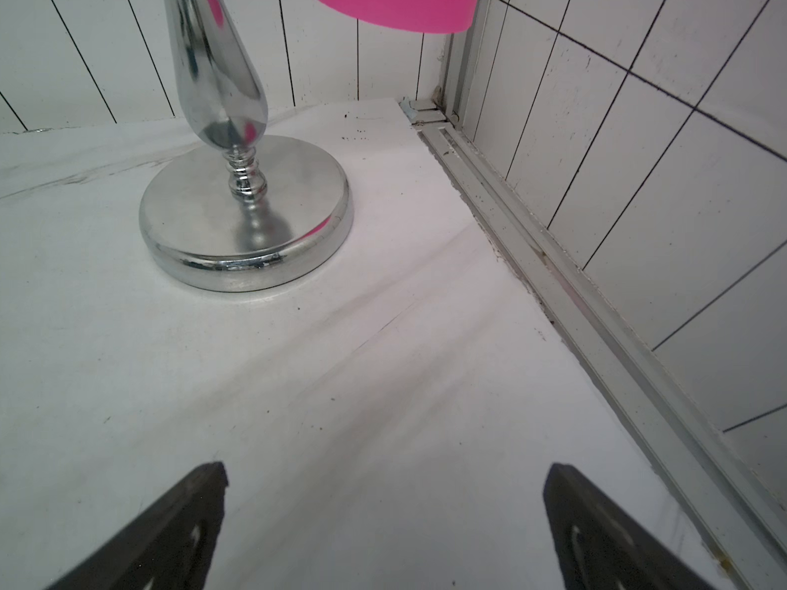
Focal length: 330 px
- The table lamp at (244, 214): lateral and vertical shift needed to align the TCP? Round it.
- Approximately 4 inches to the left and 1 inch up.
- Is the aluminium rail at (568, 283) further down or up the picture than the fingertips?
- In the picture, the aluminium rail at (568, 283) appears further up.
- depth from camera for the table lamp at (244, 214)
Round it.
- Its depth is about 9 inches.
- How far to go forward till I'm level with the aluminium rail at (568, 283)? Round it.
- Around 6 inches forward.
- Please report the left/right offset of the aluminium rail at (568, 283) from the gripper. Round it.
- 5 inches to the right, approximately.
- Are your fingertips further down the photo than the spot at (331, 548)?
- No.
